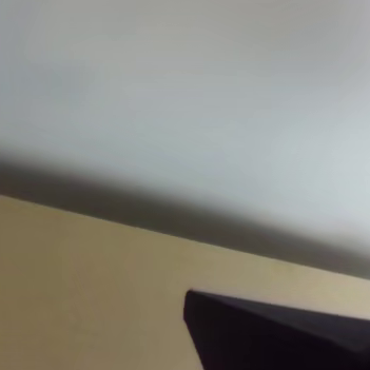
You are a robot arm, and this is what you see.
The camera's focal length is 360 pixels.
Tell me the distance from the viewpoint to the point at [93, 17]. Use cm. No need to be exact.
About 36 cm
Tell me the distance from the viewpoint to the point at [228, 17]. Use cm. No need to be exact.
About 37 cm
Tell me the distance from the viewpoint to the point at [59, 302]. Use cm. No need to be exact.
About 34 cm
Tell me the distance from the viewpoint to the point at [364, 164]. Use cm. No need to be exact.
About 55 cm
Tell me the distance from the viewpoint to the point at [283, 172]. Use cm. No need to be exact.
About 56 cm
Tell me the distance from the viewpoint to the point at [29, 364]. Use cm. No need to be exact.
About 29 cm
